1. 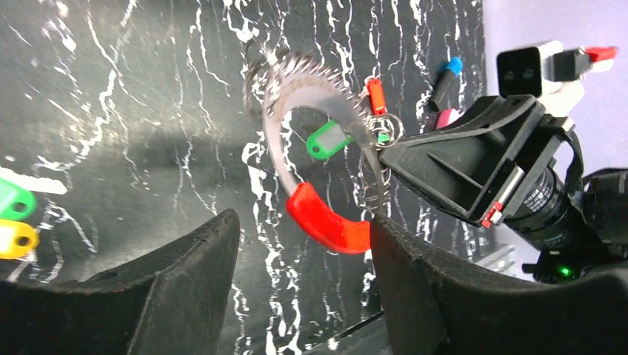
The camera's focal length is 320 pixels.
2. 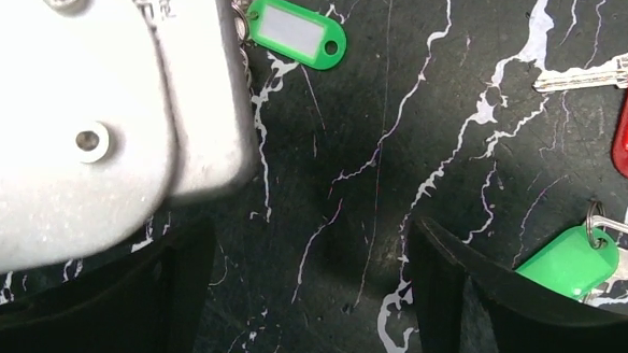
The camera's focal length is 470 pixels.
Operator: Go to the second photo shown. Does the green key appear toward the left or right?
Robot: Right
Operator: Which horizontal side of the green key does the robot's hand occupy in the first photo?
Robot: Right
